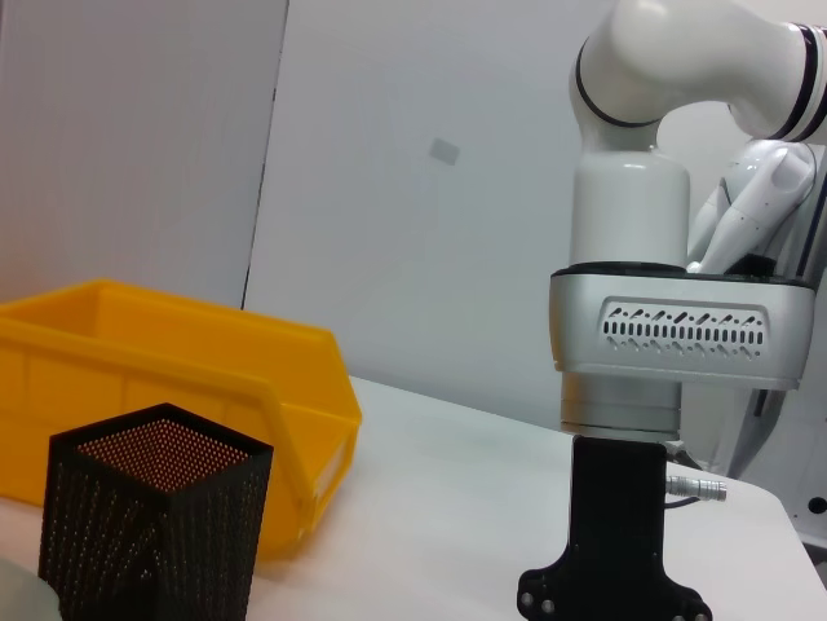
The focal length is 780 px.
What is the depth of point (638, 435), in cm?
37.8
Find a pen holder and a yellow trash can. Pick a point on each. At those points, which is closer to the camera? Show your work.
Pen holder: at (154, 529), depth ≈ 32.3 cm
Yellow trash can: at (167, 390), depth ≈ 45.1 cm
Depths: 32.3 < 45.1
Answer: pen holder
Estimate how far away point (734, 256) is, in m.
1.813
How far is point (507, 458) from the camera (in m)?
0.719
